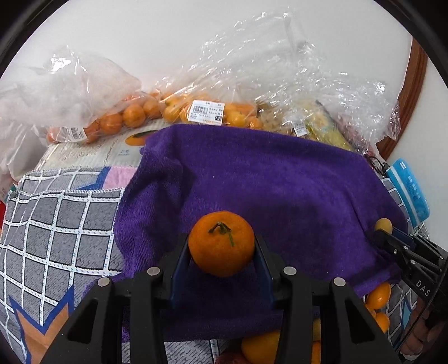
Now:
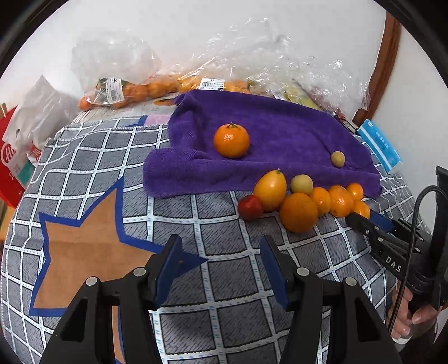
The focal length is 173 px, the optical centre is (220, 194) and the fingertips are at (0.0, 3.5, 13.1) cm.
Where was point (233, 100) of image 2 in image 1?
[234, 141]
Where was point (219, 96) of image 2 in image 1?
[212, 135]
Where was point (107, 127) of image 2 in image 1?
[61, 187]
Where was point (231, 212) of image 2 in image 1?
[208, 362]
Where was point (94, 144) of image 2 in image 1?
[45, 218]
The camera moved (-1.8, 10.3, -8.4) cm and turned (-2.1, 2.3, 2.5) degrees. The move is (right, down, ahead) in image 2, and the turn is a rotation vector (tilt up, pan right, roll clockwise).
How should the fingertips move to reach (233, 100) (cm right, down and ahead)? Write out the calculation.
Match in image 1: (234, 141)
Lens distortion: too large to triangulate
Depth ~ 28.7 cm
Right of the camera ~ 2.4 cm
Down from the camera ~ -17.6 cm
Offset = (right, down, depth) - fingertips = (2.4, -17.6, 28.7) - (0.0, 3.5, 13.1) = (2.4, -21.1, 15.6) cm
Between the fingers? no
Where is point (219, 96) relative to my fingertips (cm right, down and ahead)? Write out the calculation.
Match in image 1: (212, 135)
Lens distortion: too large to triangulate
Depth ~ 28.0 cm
Right of the camera ~ -0.3 cm
Down from the camera ~ -18.1 cm
Offset = (right, down, depth) - fingertips = (-0.3, -18.1, 28.0) - (0.0, 3.5, 13.1) = (-0.3, -21.6, 14.9) cm
Between the fingers? no
